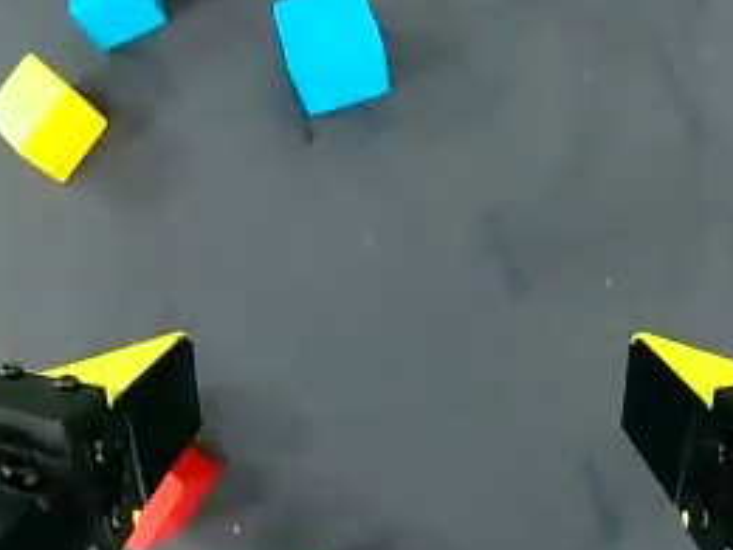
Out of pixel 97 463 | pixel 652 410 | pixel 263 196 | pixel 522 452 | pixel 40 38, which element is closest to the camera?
pixel 97 463

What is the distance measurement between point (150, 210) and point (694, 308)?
0.187 meters

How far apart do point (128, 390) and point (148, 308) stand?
4.69 inches

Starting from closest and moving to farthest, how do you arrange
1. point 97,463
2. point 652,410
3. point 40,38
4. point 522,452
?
point 97,463 → point 652,410 → point 522,452 → point 40,38

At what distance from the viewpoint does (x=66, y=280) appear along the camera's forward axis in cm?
20.0

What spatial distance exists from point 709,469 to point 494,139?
0.457 feet

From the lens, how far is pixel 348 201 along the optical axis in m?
0.194

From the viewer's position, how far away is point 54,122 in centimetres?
18.4

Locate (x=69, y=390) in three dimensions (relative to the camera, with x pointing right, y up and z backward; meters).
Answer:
(-0.042, -0.018, -0.077)

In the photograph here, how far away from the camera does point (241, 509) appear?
0.181 meters

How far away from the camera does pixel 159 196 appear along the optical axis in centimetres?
20.2

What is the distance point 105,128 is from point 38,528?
0.184m

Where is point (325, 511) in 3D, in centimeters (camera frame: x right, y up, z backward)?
(-1.4, -7.6, -17.9)

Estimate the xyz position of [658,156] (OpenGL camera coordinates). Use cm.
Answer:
(9.9, 3.7, -18.4)

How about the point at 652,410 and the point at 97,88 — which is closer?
the point at 652,410

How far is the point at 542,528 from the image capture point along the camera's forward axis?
17.0 cm

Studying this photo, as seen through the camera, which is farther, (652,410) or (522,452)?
(522,452)

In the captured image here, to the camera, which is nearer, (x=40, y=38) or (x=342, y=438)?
(x=342, y=438)

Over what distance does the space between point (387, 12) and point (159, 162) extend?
0.100 meters

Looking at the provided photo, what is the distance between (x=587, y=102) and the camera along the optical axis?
0.190 metres

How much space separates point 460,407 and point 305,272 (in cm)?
6.4

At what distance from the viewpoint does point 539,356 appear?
0.179 metres

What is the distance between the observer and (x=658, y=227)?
180 millimetres
